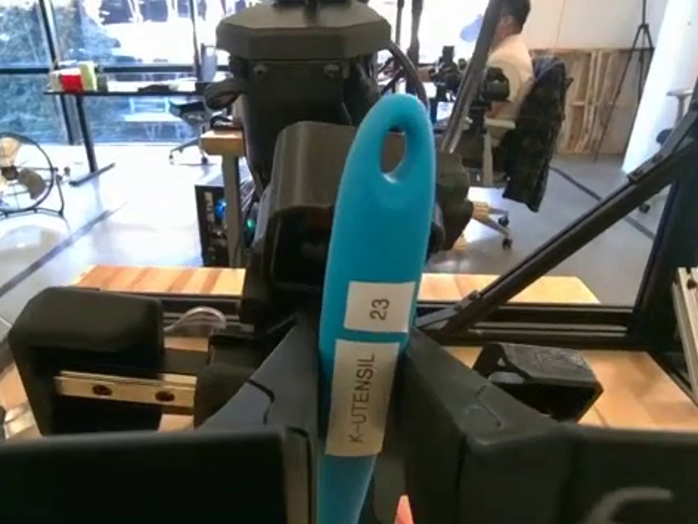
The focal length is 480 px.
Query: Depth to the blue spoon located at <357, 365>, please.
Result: 8.6 cm
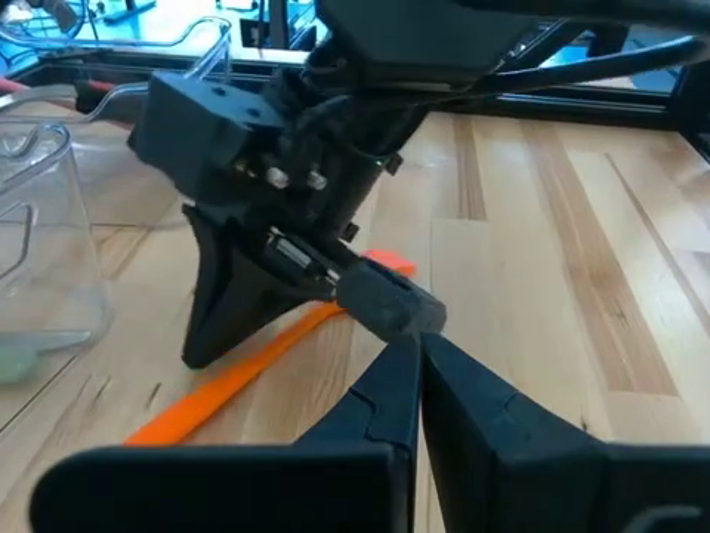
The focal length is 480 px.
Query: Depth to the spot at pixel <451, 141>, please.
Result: 47.8 cm
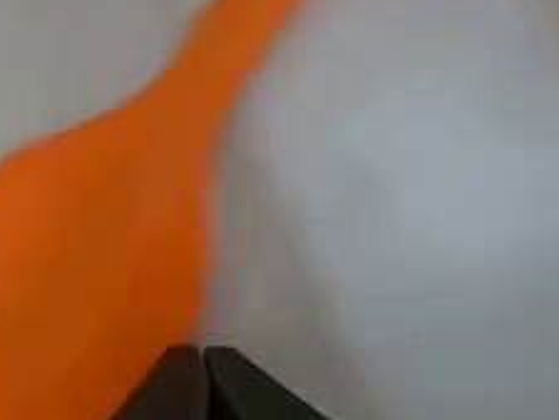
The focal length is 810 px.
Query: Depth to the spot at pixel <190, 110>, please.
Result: 11.6 cm
